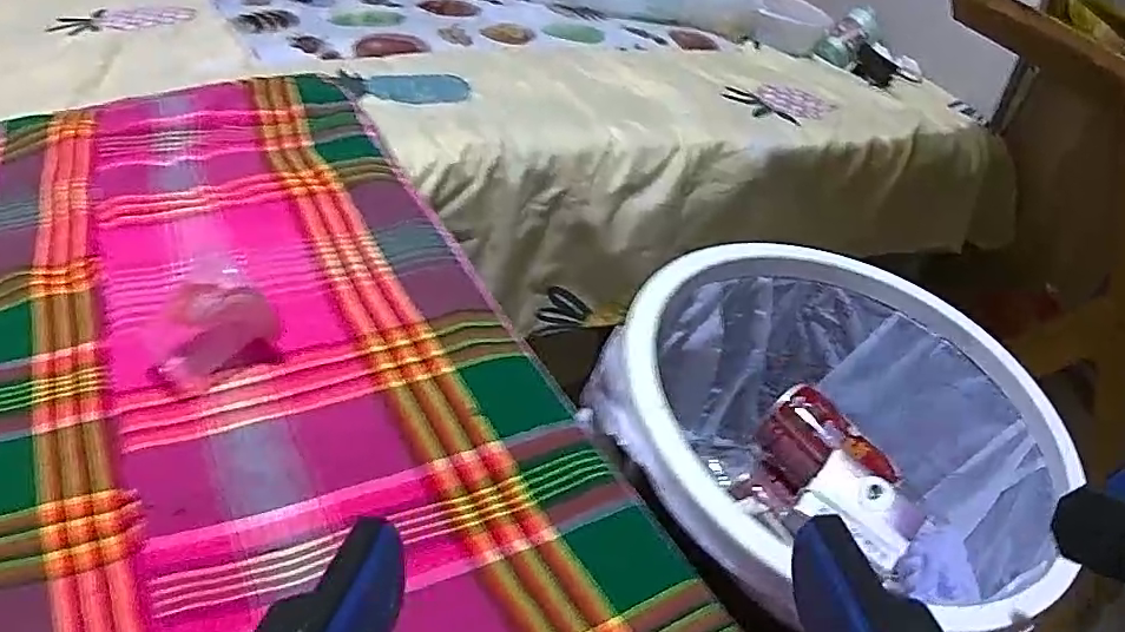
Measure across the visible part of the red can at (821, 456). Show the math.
Physical size ≈ 5.1 cm
Endpoints: (790, 489), (853, 425)
Size in the image = √((853 - 790)² + (489 - 425)²) = 90 px
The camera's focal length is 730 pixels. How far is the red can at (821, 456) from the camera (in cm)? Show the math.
Distance from the camera = focal length × physical size / size in the image = 730 × 5.1 / 90 = 41.4 cm
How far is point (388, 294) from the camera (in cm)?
29.5
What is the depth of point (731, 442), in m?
0.46
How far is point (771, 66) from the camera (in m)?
1.02
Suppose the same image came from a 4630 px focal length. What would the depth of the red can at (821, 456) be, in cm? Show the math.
Distance from the camera = focal length × physical size / size in the image = 4630 × 5.1 / 90 = 262.4 cm
